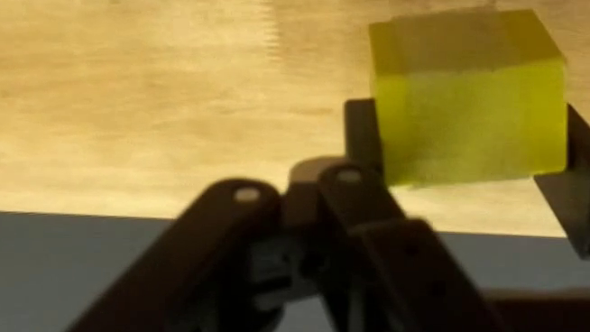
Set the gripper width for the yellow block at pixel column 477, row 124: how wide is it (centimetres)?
4.1 centimetres

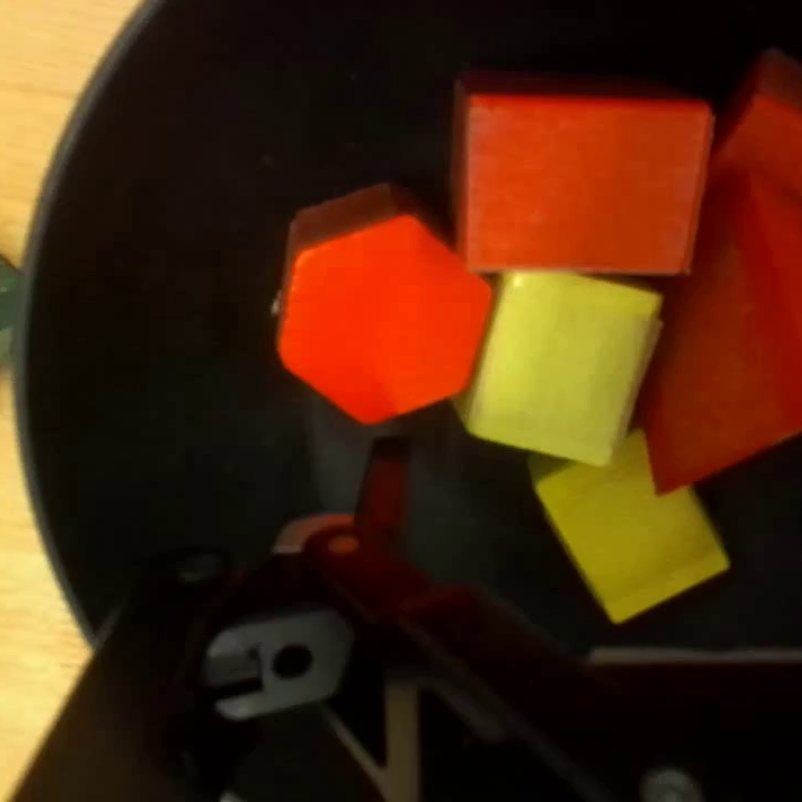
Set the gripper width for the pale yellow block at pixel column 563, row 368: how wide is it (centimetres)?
3.0 centimetres

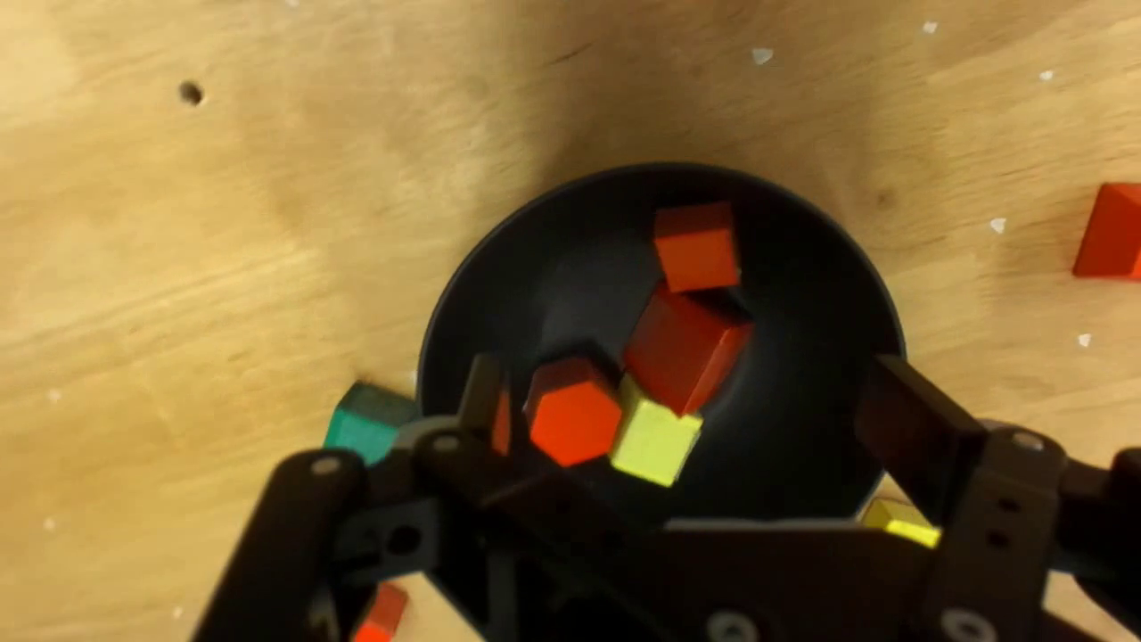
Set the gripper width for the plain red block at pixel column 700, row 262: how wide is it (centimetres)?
3.0 centimetres

